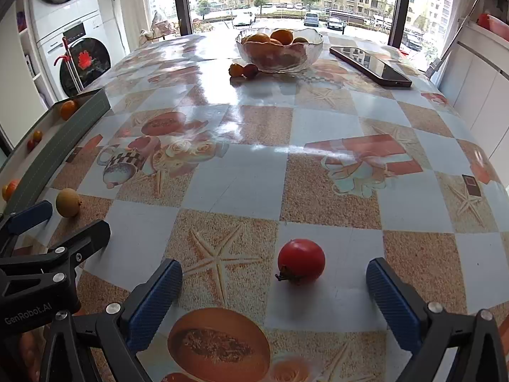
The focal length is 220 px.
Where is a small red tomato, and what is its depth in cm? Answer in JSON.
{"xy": [301, 260], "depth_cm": 9.6}
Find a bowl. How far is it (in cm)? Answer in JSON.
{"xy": [269, 57], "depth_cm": 22.9}
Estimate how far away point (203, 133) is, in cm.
18.0
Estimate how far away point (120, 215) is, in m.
0.13
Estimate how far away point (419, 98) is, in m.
0.24
